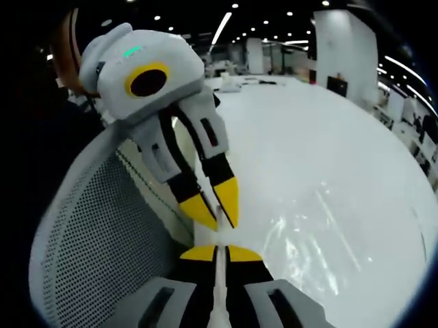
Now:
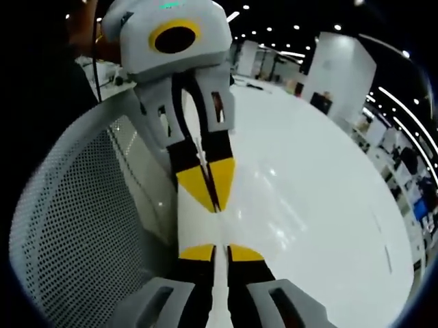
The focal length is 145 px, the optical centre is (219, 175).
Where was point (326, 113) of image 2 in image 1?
[345, 95]
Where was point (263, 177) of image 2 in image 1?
[283, 175]
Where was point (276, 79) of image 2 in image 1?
[289, 71]
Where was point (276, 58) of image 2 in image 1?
[283, 49]
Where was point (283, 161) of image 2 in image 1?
[305, 155]
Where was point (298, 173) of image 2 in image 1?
[323, 165]
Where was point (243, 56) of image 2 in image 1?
[251, 54]
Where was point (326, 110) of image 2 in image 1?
[343, 92]
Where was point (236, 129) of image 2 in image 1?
[252, 129]
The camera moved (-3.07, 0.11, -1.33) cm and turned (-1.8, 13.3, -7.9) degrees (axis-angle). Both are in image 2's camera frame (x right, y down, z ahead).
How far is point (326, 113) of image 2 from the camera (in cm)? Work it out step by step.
Match in image 1: (345, 95)
Lens distortion: too large to triangulate
Estimated depth ≈ 187.9 cm
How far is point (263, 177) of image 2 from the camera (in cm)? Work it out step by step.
Match in image 1: (283, 175)
Lens distortion: too large to triangulate
Estimated depth ≈ 28.7 cm
